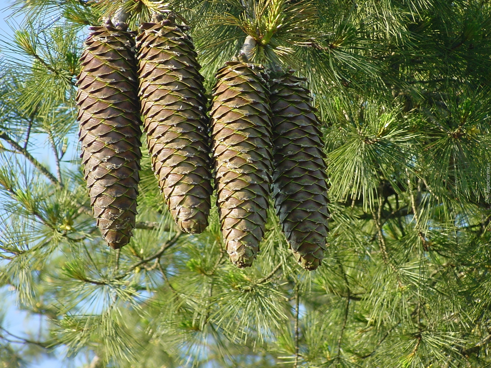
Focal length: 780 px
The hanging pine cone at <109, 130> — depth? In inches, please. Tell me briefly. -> 40 inches, roughly.
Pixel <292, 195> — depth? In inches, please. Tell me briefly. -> 40 inches, roughly.
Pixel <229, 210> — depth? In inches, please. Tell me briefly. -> 38 inches, roughly.
